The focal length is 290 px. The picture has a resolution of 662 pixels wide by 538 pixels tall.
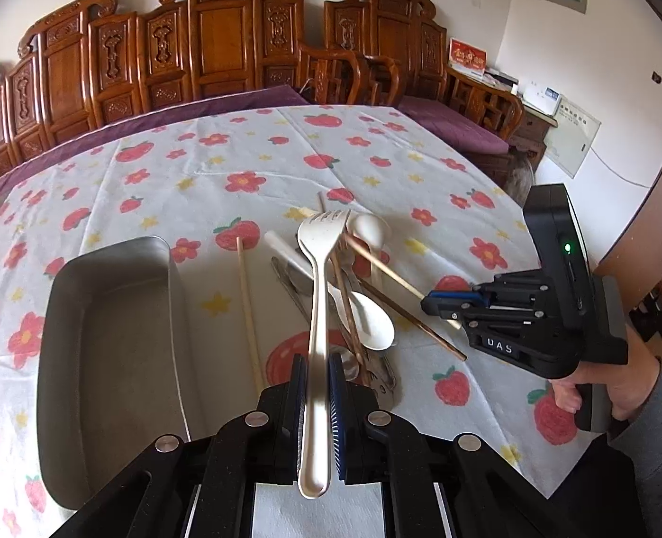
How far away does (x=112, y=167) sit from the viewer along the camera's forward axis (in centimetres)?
38.9

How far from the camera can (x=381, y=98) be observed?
862 millimetres

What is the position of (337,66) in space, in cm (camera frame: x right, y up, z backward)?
(2.9, 65.4, -77.2)

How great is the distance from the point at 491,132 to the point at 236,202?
131.8 cm

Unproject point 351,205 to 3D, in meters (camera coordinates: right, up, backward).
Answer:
(0.026, 0.080, -0.360)

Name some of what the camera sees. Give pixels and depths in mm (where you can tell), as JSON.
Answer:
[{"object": "desk", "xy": [166, 167], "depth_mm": 388}, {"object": "cream plastic fork", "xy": [318, 309]}, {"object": "grey metal tray", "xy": [104, 346], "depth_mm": 193}]

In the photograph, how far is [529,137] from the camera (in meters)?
1.228

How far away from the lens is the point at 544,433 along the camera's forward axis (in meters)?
0.188

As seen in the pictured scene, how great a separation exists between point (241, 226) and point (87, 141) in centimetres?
99.3

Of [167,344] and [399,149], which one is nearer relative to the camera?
[167,344]

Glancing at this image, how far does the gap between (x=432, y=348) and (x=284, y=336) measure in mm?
130

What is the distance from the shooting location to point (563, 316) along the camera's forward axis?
0.447 feet

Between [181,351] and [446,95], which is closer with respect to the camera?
[181,351]

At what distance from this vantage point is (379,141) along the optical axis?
1.688 feet

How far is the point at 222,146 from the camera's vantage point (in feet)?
1.444

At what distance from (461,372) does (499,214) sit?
0.992 feet

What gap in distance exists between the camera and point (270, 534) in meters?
0.128

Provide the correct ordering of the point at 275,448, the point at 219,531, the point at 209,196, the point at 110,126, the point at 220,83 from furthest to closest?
the point at 220,83 > the point at 110,126 > the point at 209,196 > the point at 275,448 > the point at 219,531
